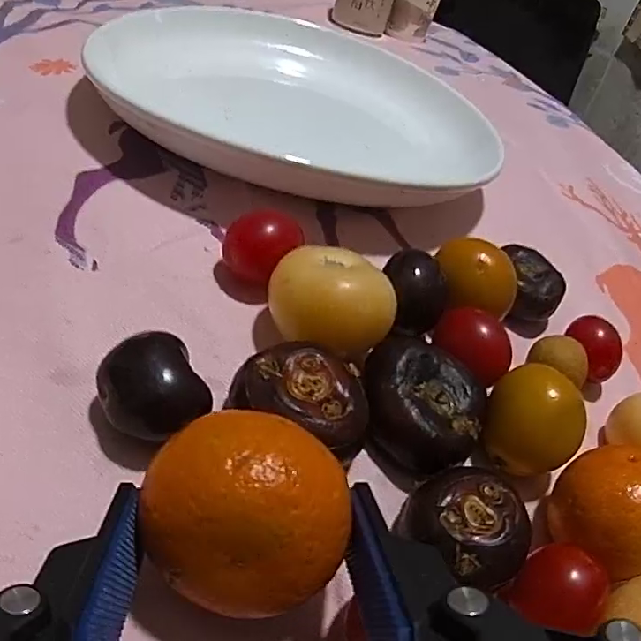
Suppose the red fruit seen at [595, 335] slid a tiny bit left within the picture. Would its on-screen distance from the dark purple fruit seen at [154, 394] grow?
no

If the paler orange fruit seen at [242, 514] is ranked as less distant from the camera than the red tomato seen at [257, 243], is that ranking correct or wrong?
correct

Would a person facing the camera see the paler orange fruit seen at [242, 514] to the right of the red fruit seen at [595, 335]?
yes

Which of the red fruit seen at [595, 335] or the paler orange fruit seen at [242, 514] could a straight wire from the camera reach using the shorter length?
the paler orange fruit

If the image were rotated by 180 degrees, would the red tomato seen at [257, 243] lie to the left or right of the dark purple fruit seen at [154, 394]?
left

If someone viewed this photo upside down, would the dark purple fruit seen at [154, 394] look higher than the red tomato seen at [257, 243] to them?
yes

